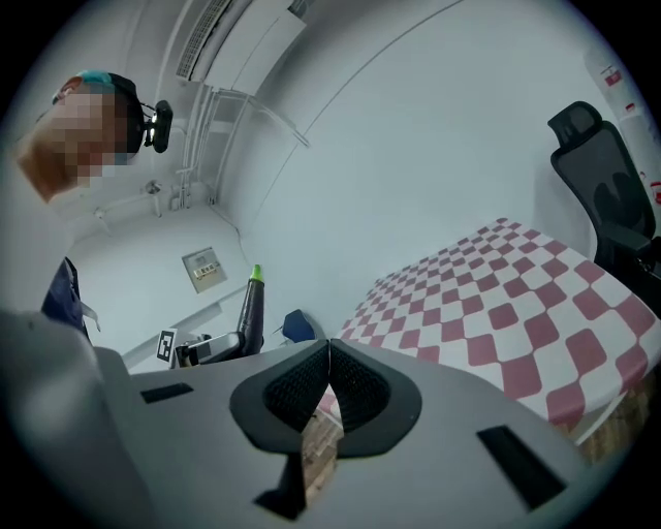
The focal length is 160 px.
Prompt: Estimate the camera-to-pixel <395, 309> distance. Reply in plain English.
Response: It's roughly 66.9 cm from the lens.

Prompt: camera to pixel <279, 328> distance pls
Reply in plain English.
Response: It's roughly 215.8 cm from the lens.

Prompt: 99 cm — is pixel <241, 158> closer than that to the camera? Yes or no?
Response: No

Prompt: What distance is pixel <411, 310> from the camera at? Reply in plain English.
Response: 57.6 cm, roughly.

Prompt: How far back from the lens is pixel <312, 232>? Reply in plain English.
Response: 145.0 cm, roughly.

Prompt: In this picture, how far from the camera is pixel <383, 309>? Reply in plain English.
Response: I'd say 73.7 cm.

